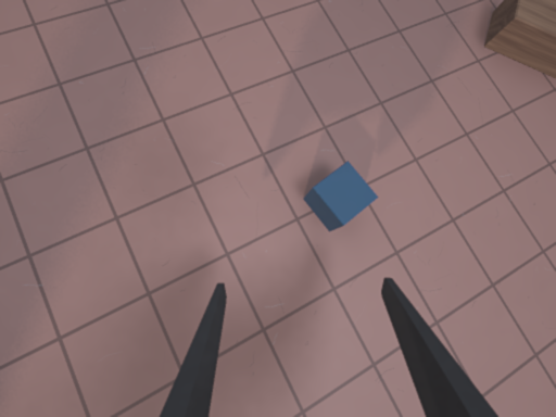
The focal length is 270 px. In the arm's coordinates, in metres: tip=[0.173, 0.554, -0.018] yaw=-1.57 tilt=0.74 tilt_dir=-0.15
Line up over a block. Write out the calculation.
Block: at (340, 197)
Where the gripper would land if it went straight down: (287, 281)
Offset right in the picture ≈ 0.030 m
Offset up in the picture ≈ 0.049 m
Picture right, in the arm's axes = (cos(yaw), sin(yaw)) = (cos(-1.57), sin(-1.57)) = (0.001, -1.000)
Picture up, in the arm's axes = (-sin(yaw), cos(yaw)) = (1.000, 0.001)
Move = offset right × picture right + offset up × picture up = 0.030 × (0.001, -1.000) + 0.049 × (1.000, 0.001) = (0.049, -0.030) m
New position = tip + move = (0.173, 0.554) + (0.049, -0.030) = (0.222, 0.524) m
Length of the move = √(0.049² + (-0.030)²) = 0.057 m
Lined up already (within 0.02 m)? 0.057 ≥ 0.02, so no
